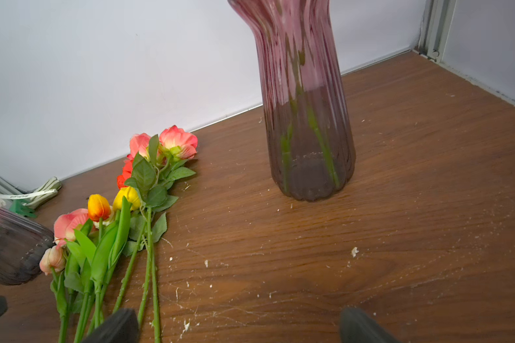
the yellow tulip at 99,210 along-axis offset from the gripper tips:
25.5 centimetres.
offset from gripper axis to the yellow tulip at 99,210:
Left by 21.2 centimetres, down by 9.8 centimetres.
